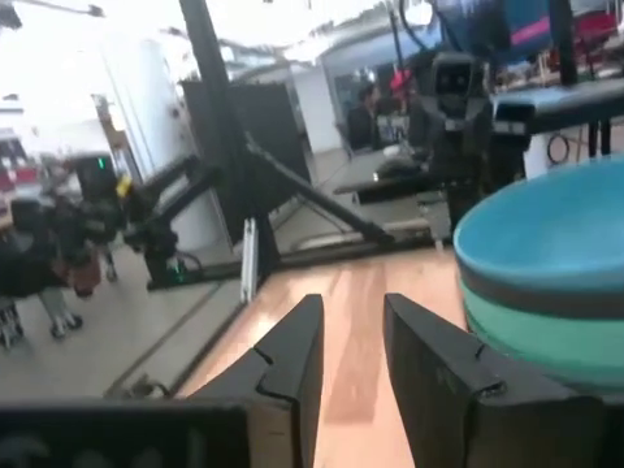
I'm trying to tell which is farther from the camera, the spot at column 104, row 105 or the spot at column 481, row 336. spot at column 104, row 105
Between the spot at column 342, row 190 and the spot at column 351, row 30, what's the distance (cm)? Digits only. 439
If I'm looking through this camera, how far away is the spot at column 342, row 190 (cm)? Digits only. 106
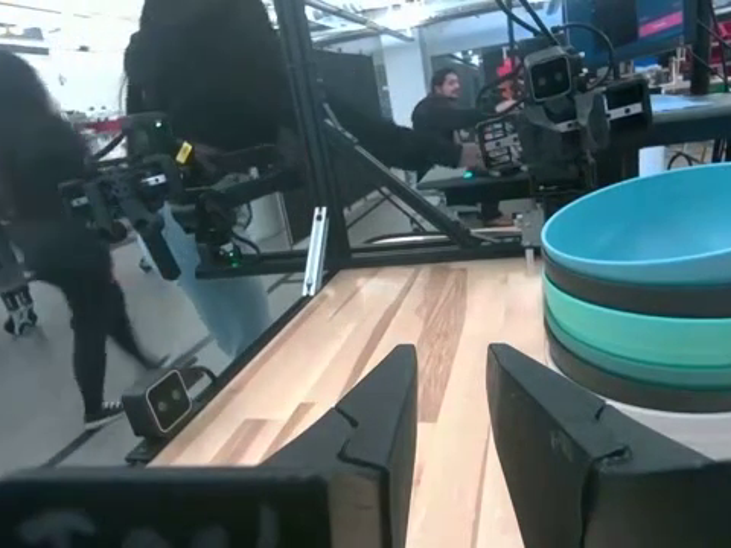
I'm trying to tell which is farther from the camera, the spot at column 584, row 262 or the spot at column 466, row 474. spot at column 466, row 474
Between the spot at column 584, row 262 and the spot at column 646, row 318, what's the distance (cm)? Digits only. 4
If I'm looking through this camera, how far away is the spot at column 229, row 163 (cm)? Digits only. 88
